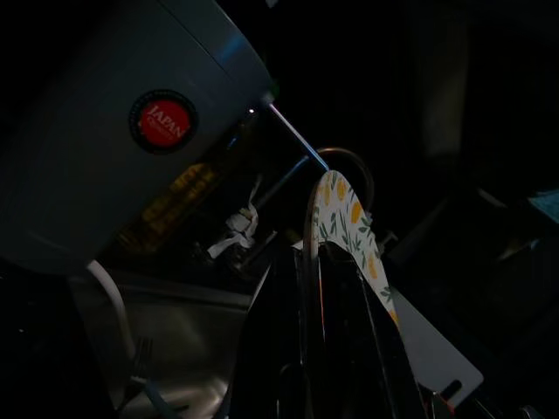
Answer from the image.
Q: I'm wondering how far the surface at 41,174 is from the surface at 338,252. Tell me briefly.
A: I get 9.3 in.
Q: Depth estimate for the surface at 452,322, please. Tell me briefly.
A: 35.6 in, roughly.
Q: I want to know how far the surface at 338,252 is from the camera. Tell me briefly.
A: Estimated at 3.9 in.
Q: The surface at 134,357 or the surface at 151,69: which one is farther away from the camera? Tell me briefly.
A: Looks like the surface at 134,357.
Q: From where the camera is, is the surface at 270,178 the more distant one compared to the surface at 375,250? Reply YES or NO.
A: YES
